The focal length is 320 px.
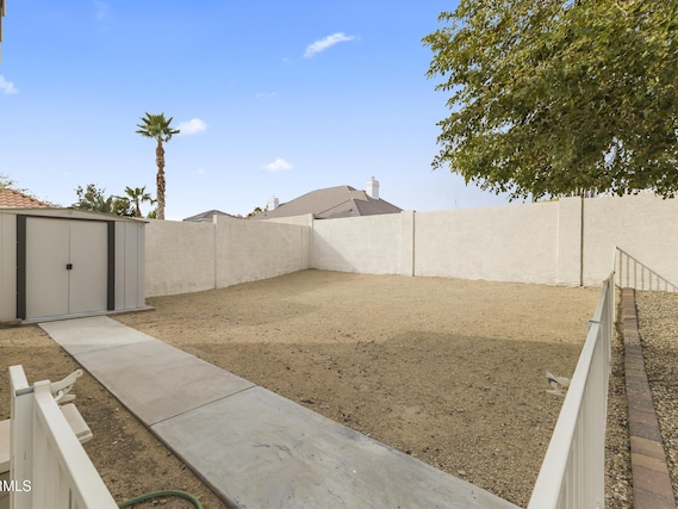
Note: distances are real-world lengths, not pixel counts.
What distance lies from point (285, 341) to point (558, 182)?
4867 millimetres

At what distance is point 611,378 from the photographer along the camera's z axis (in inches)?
159

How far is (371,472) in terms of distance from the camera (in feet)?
7.63

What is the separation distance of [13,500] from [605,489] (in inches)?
131

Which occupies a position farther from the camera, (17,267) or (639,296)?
(639,296)

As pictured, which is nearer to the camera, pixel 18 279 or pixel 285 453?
pixel 285 453

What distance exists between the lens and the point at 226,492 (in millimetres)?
2114

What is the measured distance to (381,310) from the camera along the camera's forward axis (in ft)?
26.1

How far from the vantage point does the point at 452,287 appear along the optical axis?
1075 centimetres

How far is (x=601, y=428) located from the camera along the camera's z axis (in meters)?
2.12

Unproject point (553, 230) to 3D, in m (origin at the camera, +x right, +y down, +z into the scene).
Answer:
(6.63, -0.74, 10.30)

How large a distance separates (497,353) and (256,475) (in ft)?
13.2

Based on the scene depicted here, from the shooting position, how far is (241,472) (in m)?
2.30

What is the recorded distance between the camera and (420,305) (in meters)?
8.46

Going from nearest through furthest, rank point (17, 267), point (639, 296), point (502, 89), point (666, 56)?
1. point (666, 56)
2. point (502, 89)
3. point (17, 267)
4. point (639, 296)

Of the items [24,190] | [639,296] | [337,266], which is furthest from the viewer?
[24,190]

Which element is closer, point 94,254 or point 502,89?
point 502,89

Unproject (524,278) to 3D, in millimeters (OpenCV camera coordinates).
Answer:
(6043, 781, 10803)

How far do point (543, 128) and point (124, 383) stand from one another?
600cm

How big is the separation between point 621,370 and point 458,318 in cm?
301

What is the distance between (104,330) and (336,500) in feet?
19.1

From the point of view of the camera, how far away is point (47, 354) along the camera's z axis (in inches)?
183

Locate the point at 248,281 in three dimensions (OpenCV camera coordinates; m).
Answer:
(-3.61, 1.09, 12.66)
